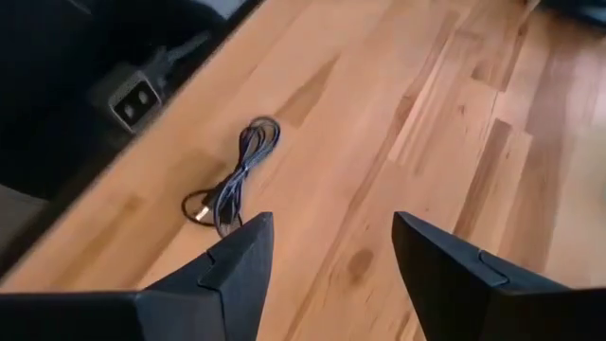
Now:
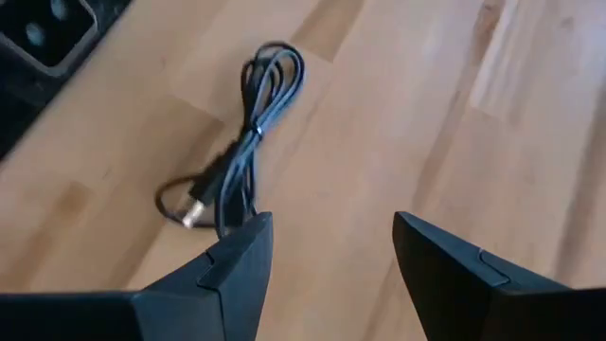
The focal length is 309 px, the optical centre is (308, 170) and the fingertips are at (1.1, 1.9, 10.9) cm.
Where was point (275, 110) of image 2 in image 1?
[258, 156]
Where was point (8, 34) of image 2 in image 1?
[115, 110]
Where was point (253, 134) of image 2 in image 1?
[242, 170]
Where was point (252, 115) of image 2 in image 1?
[243, 159]
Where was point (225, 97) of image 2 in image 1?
[230, 147]
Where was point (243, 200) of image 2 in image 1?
[232, 209]
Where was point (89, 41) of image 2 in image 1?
[154, 112]
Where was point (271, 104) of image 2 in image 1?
[255, 153]
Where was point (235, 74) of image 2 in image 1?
[237, 134]
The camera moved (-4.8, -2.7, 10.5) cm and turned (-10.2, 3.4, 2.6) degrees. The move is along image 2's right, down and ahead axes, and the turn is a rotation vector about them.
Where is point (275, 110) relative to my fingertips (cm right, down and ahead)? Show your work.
Match in image 1: (258, 156)
Lens distortion: small
With the camera's turn undone = (258, 156) rotated by (10.2, -3.4, -2.6) degrees = (236, 102)
Shift in x = 236 − 275 = -39 px
Pixels from centre = 236 − 308 = -72 px
Depth = (focal length × move right − pixels from centre × move ahead) ÷ shift = (309 × (-4.8) − (-72) × 10.5) ÷ (-39) = (-1483.2 − (-756)) ÷ (-39) = -727.2 ÷ (-39) = 18.6 cm
Right of the camera = (x − centre x) × depth ÷ focal length = (275 − 308) × 18.6 ÷ 309 = -2.0 cm
Down from the camera = (y − centre y) × depth ÷ focal length = (110 − 170) × 18.6 ÷ 309 = -3.6 cm
Offset = (right, down, depth) − fingertips = (-2.0, -3.6, 18.6) − (1.1, 1.9, 10.9) = (-3.1, -5.5, 7.7) cm
Would closing now pinch that exact spot? no
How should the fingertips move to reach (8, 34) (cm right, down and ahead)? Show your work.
Match in image 1: (115, 110)
Lens distortion: small
With the camera's turn undone = (115, 110) rotated by (10.2, -3.4, -2.6) degrees = (73, 57)
Shift in x = 73 − 8 = 65 px
Pixels from centre = 73 − 308 = -235 px
Depth = (focal length × move right − pixels from centre × move ahead) ÷ shift = (309 × (-4.8) − (-235) × 10.5) ÷ 65 = (-1483.2 − (-2467.5)) ÷ 65 = 984.3 ÷ 65 = 15.1 cm
Right of the camera ≈ -14.9 cm
Down from the camera ≈ -6.8 cm
Offset = (right, down, depth) − fingertips = (-14.9, -6.8, 15.1) − (1.1, 1.9, 10.9) = (-16.0, -8.7, 4.2) cm
Would closing now pinch that exact spot? no
